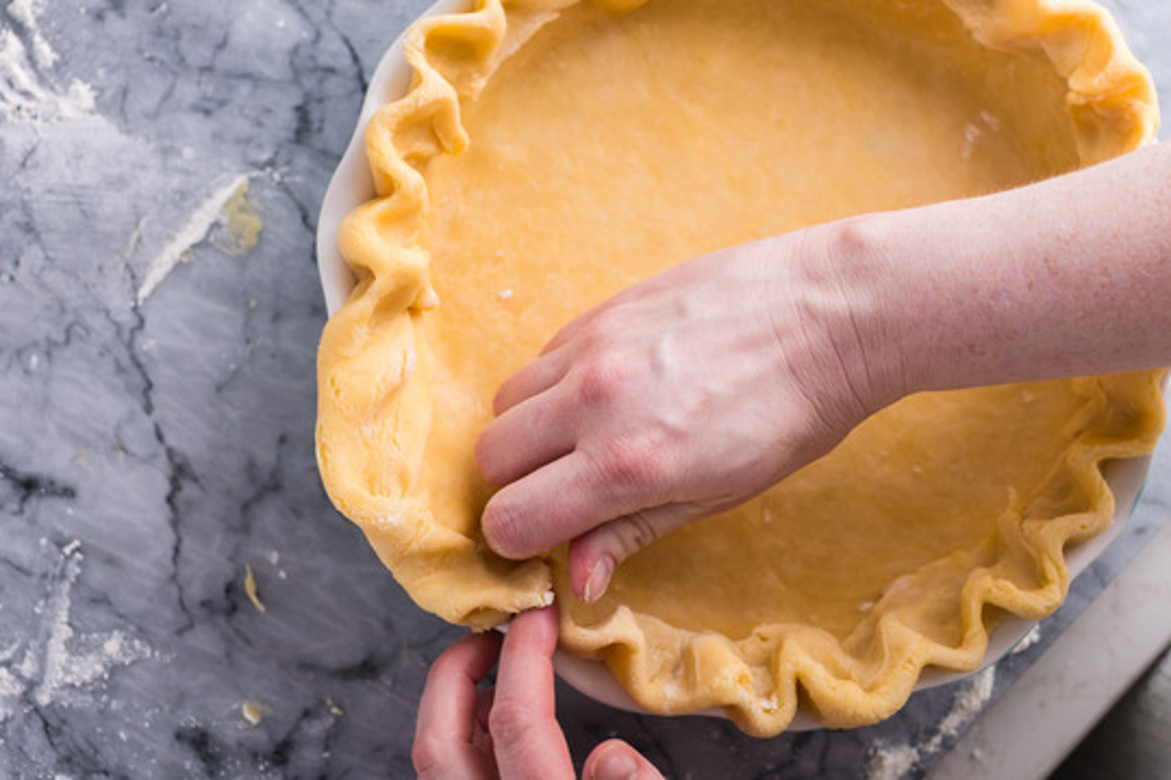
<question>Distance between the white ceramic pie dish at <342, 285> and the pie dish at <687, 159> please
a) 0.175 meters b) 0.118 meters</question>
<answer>b</answer>
